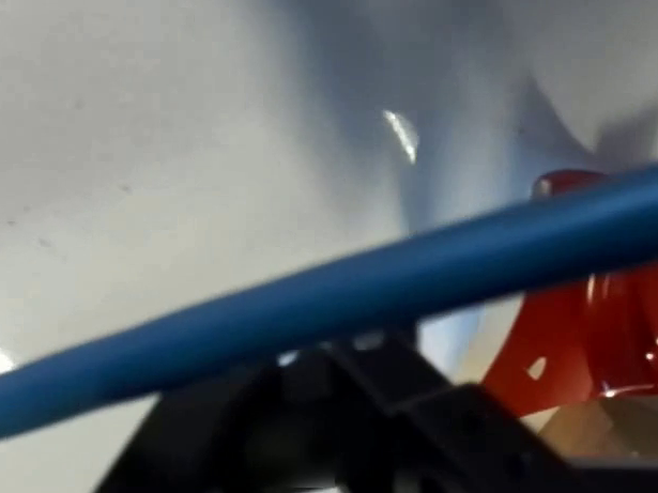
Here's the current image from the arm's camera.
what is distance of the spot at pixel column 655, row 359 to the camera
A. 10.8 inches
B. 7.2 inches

B

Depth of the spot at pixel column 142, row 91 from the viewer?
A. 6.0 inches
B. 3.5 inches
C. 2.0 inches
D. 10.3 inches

A

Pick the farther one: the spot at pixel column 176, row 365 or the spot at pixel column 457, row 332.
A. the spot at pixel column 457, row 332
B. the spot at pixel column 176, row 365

A

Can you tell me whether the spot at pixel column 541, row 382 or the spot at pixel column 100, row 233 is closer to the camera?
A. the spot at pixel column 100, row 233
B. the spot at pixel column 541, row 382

A

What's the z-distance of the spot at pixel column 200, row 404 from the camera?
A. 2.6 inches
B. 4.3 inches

B

